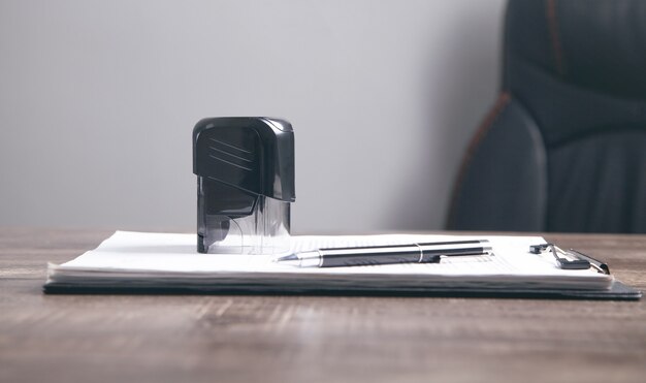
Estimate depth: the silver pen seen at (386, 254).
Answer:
68.8 centimetres
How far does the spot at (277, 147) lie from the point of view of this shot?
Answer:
72.0 centimetres
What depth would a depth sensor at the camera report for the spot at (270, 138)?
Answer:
72.0 centimetres
